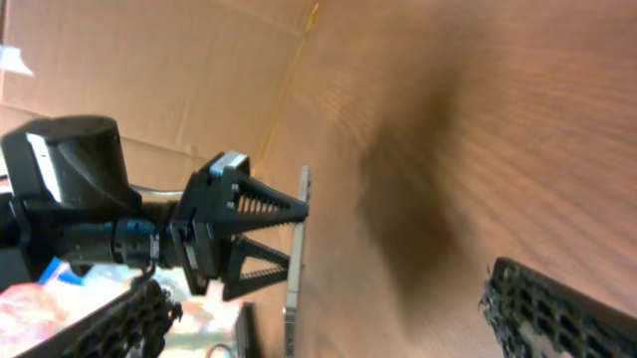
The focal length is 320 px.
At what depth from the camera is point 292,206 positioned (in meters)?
0.261

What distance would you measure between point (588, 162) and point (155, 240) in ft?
0.937

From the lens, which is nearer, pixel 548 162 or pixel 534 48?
pixel 548 162

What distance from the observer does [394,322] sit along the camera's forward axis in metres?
0.275

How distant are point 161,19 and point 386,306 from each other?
0.764 m

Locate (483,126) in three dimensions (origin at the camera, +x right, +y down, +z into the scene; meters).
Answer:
(0.129, -0.039, 0.246)

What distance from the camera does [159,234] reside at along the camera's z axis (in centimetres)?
24.6

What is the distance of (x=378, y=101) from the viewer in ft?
1.313

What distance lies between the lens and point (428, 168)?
0.947 feet

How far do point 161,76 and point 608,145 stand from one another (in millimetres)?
826

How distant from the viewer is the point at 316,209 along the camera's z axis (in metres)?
0.481

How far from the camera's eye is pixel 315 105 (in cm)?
61.0

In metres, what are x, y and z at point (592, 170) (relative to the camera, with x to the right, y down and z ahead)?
(0.149, -0.004, 0.172)

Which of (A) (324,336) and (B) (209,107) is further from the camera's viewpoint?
(B) (209,107)

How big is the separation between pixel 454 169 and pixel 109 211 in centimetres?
27.0

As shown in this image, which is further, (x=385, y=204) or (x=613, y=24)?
(x=385, y=204)

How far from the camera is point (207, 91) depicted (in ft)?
2.652

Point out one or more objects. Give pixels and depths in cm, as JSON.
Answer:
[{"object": "tan cardboard-like panel", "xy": [150, 60], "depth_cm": 74.9}]
